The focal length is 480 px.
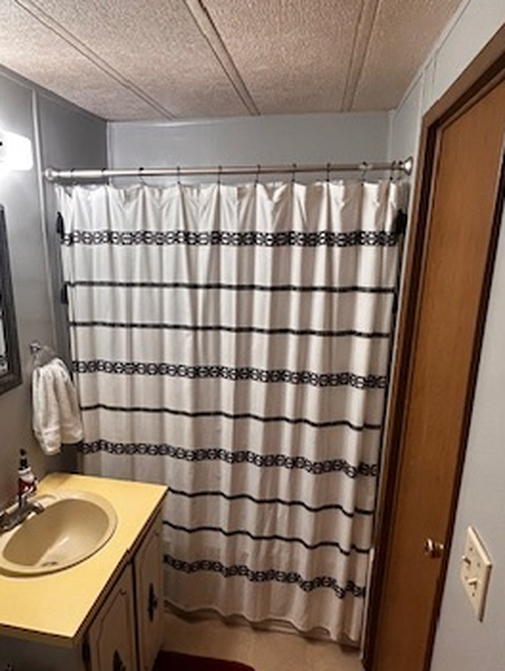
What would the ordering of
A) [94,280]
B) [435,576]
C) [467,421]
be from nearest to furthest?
[467,421] → [435,576] → [94,280]

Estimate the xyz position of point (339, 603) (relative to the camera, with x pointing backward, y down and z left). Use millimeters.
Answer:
(-2106, 1208, -382)

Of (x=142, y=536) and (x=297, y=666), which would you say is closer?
(x=142, y=536)

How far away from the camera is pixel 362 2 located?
127 cm

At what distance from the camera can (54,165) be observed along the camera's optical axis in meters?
2.02

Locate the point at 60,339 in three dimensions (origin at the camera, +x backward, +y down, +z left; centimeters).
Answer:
(-208, 3, 86)

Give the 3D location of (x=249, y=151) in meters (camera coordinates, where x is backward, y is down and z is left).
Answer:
(-2.44, -0.86, 0.03)

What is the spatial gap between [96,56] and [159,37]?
0.27 m

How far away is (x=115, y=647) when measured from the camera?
4.88 ft

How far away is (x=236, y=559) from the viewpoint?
2.18m

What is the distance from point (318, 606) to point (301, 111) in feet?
7.42

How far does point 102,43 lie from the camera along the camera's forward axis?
1.45 metres

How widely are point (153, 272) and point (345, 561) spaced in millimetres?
1481

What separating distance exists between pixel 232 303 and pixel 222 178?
29.5 inches

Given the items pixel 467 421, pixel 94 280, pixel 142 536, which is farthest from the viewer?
pixel 94 280

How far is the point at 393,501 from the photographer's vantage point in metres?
1.83

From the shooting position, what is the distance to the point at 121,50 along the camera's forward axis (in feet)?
4.98

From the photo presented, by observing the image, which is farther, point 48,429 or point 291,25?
point 48,429

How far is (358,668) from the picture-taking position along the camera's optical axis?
209 centimetres

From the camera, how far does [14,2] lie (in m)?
1.21

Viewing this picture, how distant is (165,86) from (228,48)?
1.47 ft

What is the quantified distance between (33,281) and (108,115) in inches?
37.7

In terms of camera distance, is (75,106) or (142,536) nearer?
(142,536)
